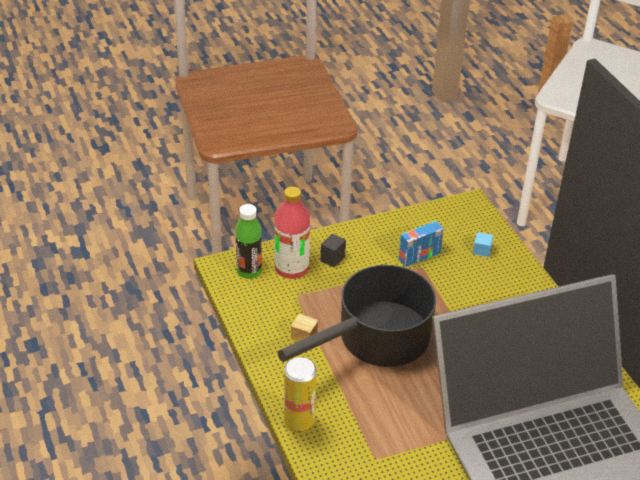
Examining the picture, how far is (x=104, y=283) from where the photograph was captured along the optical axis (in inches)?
129.27

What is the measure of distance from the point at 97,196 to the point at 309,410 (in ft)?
6.142

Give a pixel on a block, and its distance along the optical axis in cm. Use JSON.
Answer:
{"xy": [303, 327], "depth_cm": 205.6}

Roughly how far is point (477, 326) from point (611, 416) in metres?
0.293

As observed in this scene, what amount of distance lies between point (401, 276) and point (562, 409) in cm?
37.9

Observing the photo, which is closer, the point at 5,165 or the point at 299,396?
the point at 299,396

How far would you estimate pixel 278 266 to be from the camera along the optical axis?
2191mm

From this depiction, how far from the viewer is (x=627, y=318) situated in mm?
2401

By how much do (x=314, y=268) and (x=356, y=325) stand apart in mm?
265

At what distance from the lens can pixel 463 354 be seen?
6.187ft

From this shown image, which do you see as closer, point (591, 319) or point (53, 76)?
point (591, 319)

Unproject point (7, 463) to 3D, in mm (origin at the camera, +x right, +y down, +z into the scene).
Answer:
(-771, 552, 2799)

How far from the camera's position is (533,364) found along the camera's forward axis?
1.930 meters

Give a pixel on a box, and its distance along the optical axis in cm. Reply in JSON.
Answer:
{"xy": [420, 243], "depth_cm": 220.9}

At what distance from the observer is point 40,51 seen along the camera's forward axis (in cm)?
419.5

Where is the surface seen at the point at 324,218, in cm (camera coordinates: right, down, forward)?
(1.4, -6.7, 352.3)

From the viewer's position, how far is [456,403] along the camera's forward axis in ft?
6.236

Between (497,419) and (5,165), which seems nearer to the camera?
(497,419)

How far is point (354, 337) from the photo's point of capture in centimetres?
201.8
